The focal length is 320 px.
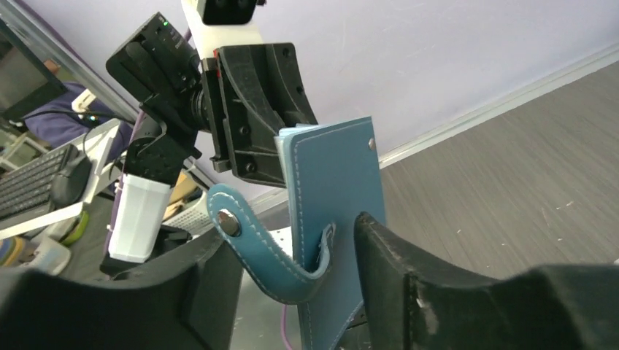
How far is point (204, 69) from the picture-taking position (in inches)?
8.95

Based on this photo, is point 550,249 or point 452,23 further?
point 452,23

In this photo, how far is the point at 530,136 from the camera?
1.949 feet

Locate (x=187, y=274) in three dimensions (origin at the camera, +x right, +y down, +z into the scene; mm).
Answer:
(-29, 23, 76)

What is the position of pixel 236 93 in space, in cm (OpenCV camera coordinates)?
(-5.0, -6.2, 22.9)

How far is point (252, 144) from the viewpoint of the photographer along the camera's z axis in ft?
0.794

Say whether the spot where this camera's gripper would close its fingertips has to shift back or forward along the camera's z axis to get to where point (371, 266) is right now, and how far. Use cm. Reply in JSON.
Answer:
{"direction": "back", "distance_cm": 3.8}

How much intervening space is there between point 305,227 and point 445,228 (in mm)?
501

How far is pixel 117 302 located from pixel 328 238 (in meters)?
0.106

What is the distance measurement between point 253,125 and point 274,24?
0.420 m

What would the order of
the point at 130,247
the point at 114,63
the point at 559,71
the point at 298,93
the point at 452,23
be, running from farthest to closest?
1. the point at 559,71
2. the point at 452,23
3. the point at 130,247
4. the point at 114,63
5. the point at 298,93

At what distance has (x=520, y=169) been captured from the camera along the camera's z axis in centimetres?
56.4

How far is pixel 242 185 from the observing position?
2.771ft

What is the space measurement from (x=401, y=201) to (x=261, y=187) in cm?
38.1

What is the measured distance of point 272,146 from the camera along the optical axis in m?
0.225

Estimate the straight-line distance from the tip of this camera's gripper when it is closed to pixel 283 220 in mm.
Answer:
634

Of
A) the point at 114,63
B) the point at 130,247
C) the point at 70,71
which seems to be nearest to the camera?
the point at 114,63

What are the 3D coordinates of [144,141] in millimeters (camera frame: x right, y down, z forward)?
(-164, -39, 320)

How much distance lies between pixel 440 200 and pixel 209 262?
1.932 ft

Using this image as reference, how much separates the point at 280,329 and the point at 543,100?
687 mm

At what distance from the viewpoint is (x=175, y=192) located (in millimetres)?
926

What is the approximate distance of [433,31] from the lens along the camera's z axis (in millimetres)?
620

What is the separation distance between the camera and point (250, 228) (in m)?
0.104

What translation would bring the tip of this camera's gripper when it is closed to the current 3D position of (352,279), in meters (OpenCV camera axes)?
(0.027, 0.034, 0.013)

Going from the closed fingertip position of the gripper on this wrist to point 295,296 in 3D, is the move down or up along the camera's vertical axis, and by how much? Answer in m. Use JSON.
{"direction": "down", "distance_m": 0.025}

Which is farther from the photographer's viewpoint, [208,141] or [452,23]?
[208,141]

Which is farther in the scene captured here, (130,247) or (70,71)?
(70,71)
